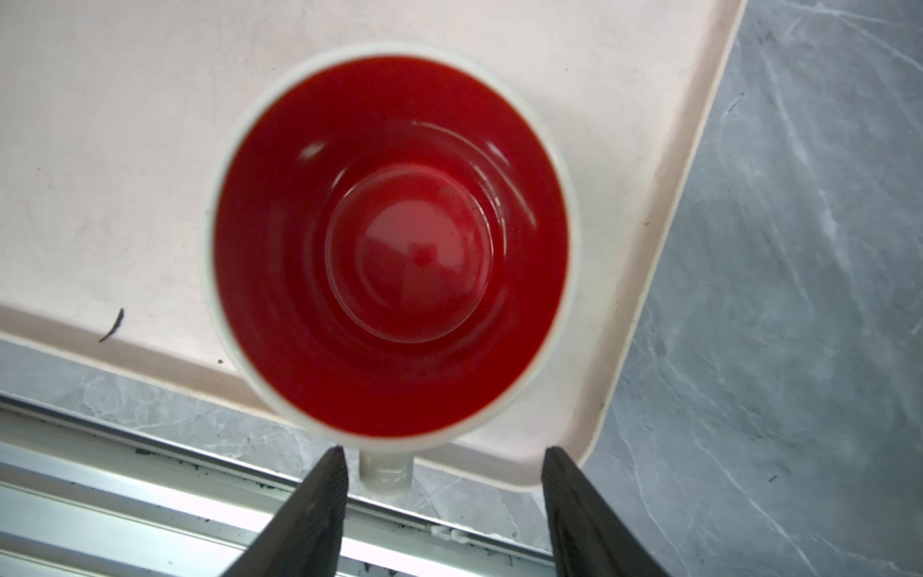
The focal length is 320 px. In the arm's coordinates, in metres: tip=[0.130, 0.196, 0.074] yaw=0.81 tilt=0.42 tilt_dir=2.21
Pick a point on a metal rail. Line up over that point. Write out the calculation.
Metal rail: pixel (149, 499)
Going straight down, the gripper lands at: (444, 385)
Gap right in the picture ≈ -0.139 m
Gap up in the picture ≈ -0.048 m
Picture right, in the arm's axes = (cos(yaw), sin(yaw)) = (cos(0.81), sin(0.81)) = (0.689, 0.724)
Picture up, in the arm's axes = (-sin(yaw), cos(yaw)) = (-0.724, 0.689)
Move = gap right × picture right + gap up × picture up = -0.139 × (0.689, 0.724) + (-0.048) × (-0.724, 0.689) = (-0.061, -0.134) m
Goal = tip + move = (0.130, 0.196) + (-0.061, -0.134) = (0.069, 0.062) m
Distance to move = √((-0.061)² + (-0.134)²) = 0.147 m
Lined up before the move (within 0.02 m)? 0.147 ≥ 0.02, so no
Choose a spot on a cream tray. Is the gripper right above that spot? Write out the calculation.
Cream tray: pixel (100, 125)
Going straight down, the gripper lands at: (444, 385)
Gap right in the picture ≈ -0.148 m
Gap up in the picture ≈ 0.110 m
Picture right, in the arm's axes = (cos(yaw), sin(yaw)) = (cos(0.81), sin(0.81)) = (0.689, 0.724)
Picture up, in the arm's axes = (-sin(yaw), cos(yaw)) = (-0.724, 0.689)
Move = gap right × picture right + gap up × picture up = -0.148 × (0.689, 0.724) + 0.110 × (-0.724, 0.689) = (-0.182, -0.031) m
Goal = tip + move = (0.130, 0.196) + (-0.182, -0.031) = (-0.052, 0.165) m
Distance to move = √((-0.182)² + (-0.031)²) = 0.185 m
Lined up (within 0.02 m)? 0.185 ≥ 0.02, so no
